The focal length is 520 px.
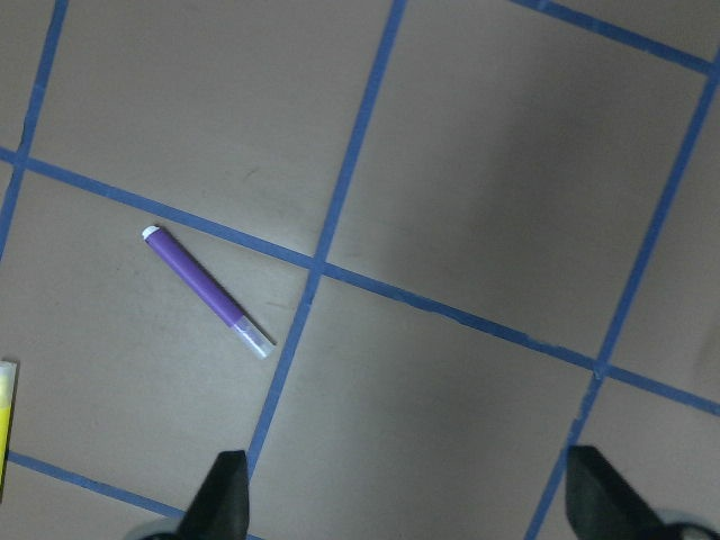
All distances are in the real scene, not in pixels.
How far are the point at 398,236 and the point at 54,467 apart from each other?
1.132ft

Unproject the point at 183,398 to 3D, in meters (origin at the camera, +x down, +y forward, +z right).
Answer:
(0.103, 0.426, -0.146)

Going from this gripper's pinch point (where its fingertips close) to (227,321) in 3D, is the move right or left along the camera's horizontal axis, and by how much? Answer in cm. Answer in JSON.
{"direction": "left", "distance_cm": 11.9}

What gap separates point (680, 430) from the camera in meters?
0.43

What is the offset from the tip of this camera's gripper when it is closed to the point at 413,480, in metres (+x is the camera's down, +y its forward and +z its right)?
(0.116, 0.274, 0.029)

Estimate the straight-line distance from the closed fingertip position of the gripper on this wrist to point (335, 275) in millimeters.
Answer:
260

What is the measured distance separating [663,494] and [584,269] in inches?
8.06

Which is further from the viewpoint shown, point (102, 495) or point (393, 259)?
point (102, 495)

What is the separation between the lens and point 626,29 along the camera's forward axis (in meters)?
0.39

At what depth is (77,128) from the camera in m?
0.40

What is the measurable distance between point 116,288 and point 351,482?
0.812 feet

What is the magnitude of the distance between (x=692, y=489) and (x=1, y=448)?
1.880ft

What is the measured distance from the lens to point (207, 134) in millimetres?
399

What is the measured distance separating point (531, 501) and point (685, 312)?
0.20 m

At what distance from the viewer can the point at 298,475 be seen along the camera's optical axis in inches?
17.08

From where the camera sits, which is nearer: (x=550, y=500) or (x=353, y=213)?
(x=353, y=213)

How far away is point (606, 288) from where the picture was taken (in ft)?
1.35

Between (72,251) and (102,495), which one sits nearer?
(72,251)

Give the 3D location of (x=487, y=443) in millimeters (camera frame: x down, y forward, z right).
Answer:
(141, 430, 102)

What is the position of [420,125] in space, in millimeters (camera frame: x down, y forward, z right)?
(-112, 397, 43)

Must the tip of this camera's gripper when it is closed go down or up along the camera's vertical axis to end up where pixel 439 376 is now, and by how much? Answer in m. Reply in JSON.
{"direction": "down", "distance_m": 0.027}

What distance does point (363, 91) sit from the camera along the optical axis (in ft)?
1.29

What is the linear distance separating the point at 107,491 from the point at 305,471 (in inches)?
6.62

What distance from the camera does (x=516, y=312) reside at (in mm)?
415

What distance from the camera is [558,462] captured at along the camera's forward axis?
43.2 centimetres
